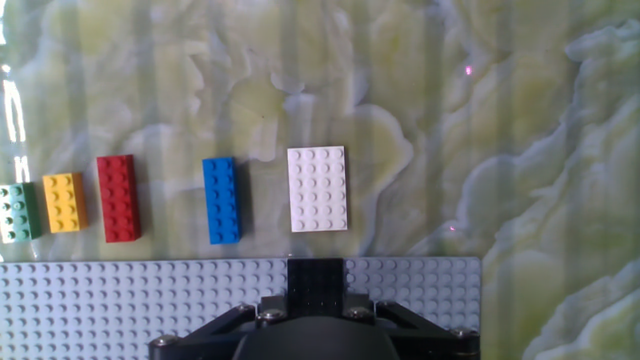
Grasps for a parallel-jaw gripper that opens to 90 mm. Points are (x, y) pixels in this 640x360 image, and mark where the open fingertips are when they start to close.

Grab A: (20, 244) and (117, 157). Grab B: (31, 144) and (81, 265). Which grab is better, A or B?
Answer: B

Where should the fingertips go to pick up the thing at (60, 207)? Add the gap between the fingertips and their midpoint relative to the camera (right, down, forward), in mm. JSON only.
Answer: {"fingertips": [[46, 136], [88, 264]], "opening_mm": 75, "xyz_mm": [-143, 14, 255]}

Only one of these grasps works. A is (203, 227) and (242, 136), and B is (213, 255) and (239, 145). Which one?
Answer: B

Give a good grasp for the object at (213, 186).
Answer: [[188, 201], [258, 198]]

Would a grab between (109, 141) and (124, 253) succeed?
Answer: Yes

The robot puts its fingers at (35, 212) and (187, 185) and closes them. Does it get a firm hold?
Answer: No

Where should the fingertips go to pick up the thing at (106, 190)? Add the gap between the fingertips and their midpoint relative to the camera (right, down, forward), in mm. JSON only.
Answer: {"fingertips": [[117, 127], [125, 264]], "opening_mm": 78, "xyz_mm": [-114, 12, 255]}

